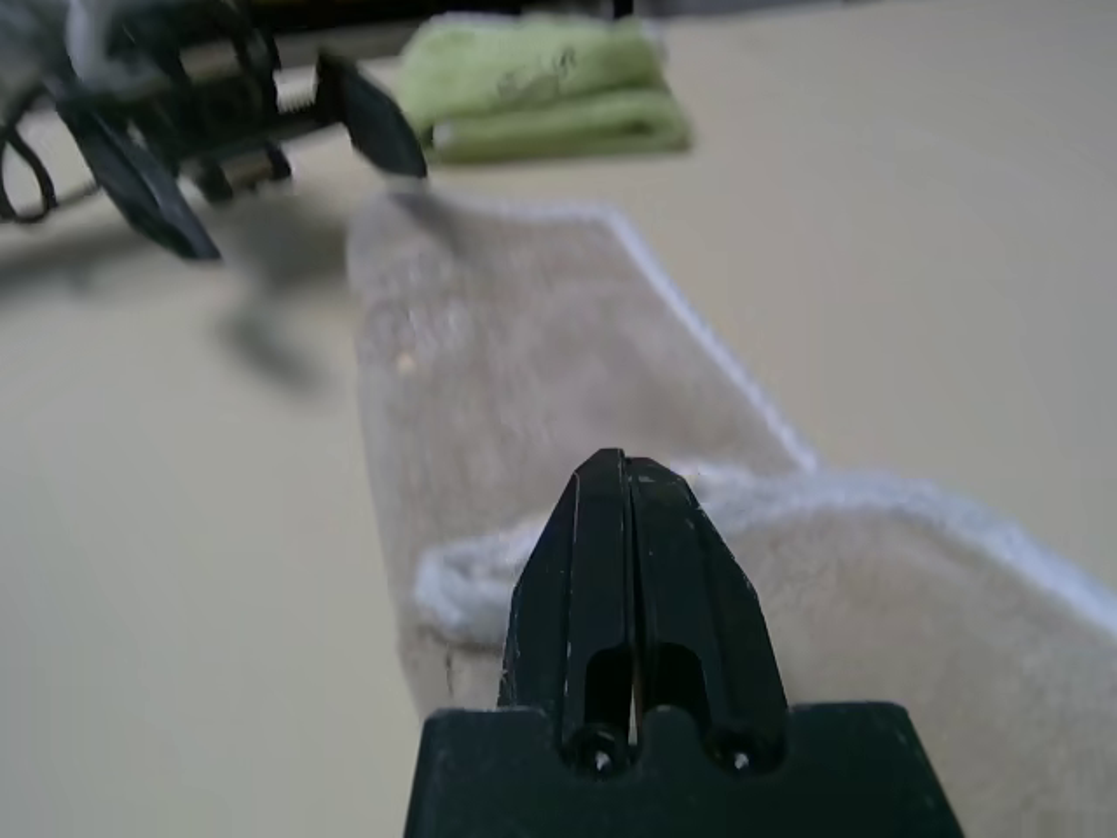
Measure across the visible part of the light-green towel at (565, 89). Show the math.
Physical span ≈ 17.5 cm
Edge pixels: (397, 89), (667, 89)
Span in pixels = 667 - 397 = 270 px
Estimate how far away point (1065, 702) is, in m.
0.157
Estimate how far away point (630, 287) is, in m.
0.290
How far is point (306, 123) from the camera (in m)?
0.292
